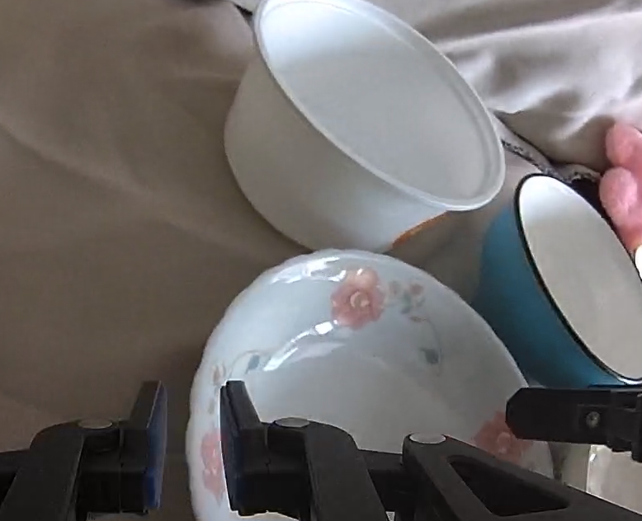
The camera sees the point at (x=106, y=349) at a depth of 23.1 cm.
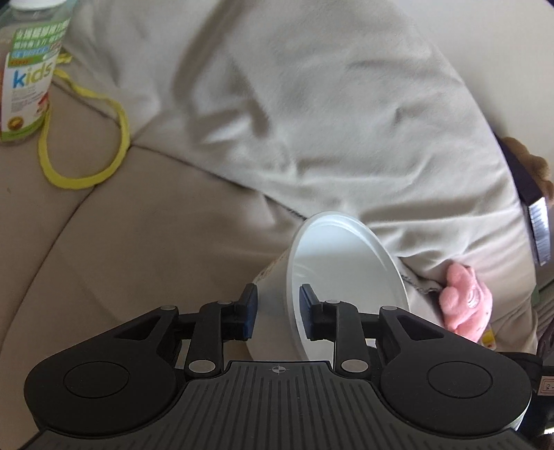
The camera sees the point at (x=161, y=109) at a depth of 29.3 cm.
